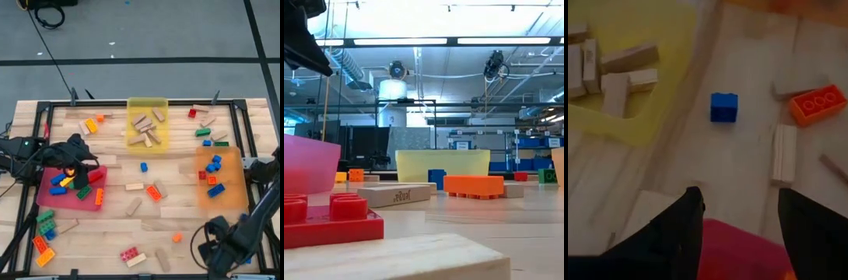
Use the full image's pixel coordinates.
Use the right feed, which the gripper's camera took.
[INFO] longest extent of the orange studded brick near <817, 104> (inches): 2.8
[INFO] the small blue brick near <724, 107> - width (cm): 3.1
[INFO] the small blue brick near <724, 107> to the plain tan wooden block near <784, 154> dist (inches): 3.4
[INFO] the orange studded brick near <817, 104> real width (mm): 37
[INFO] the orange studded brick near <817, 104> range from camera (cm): 33.4
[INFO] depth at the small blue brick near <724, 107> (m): 0.318
